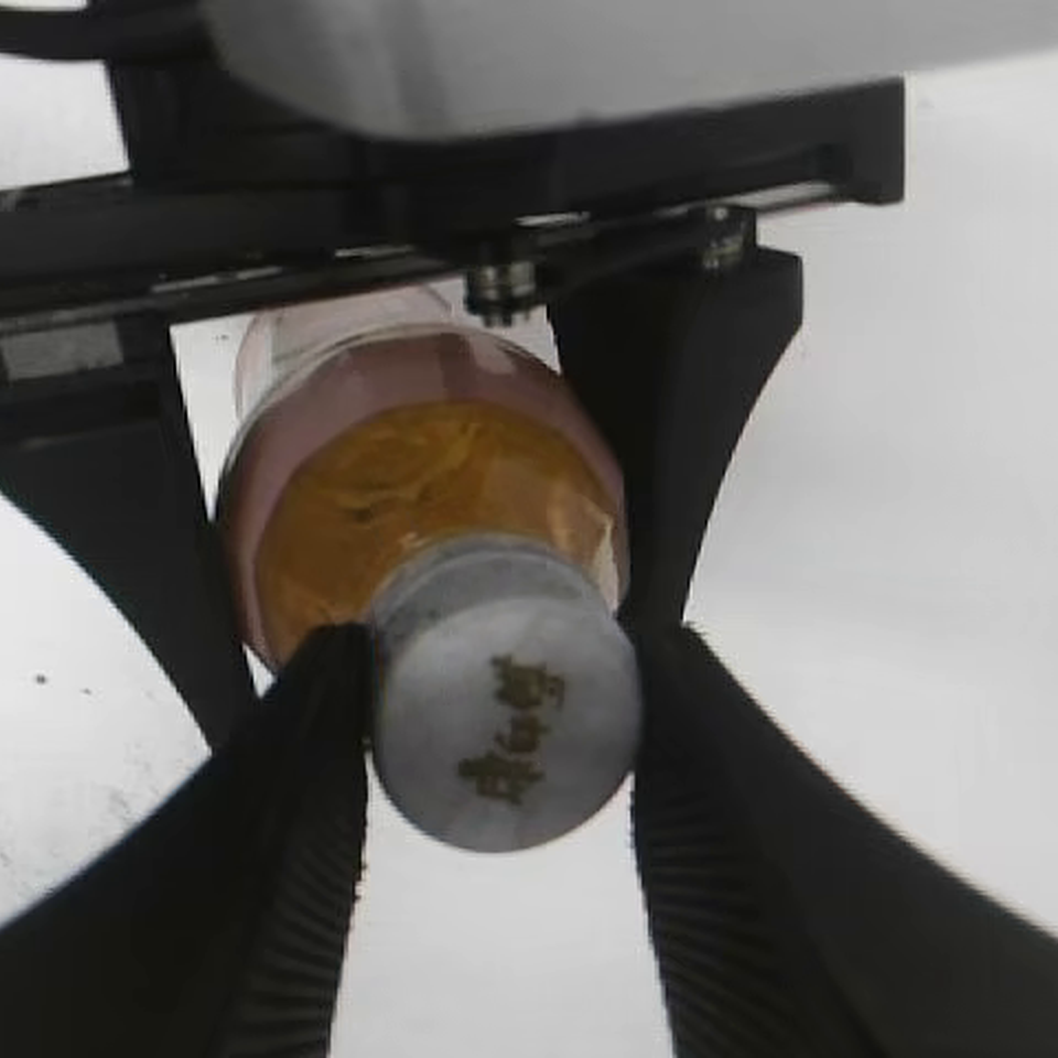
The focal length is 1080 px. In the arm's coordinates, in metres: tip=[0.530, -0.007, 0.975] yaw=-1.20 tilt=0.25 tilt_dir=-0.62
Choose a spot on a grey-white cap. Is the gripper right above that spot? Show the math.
Grey-white cap: pixel (505, 719)
Where the gripper would land: (506, 714)
Offset right in the image ≈ -0.003 m
Offset up in the image ≈ 0.008 m
Image right, in the arm's axes = (cos(yaw), sin(yaw)) = (cos(-1.20), sin(-1.20)) = (0.362, -0.932)
Image up, in the arm's axes = (-sin(yaw), cos(yaw)) = (0.932, 0.362)
Move = offset right × image right + offset up × image up = -0.003 × (0.362, -0.932) + 0.008 × (0.932, 0.362) = (0.006, 0.006) m
Target = tip + move = (0.530, -0.007) + (0.006, 0.006) = (0.536, -0.001) m
Length of the move = √(0.006² + 0.006²) = 0.008 m
Lined up (within 0.02 m)? 0.008 < 0.02, so yes
